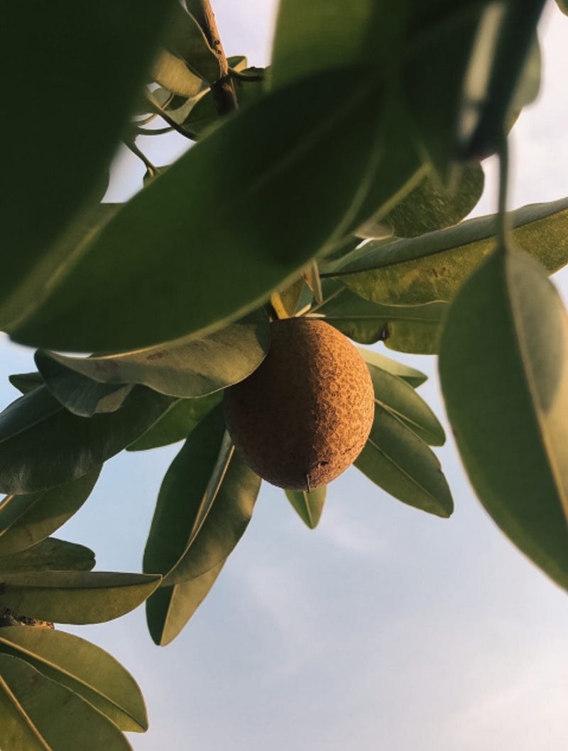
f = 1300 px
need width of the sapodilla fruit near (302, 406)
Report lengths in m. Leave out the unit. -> 0.054
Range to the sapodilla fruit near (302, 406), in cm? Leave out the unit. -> 46.9
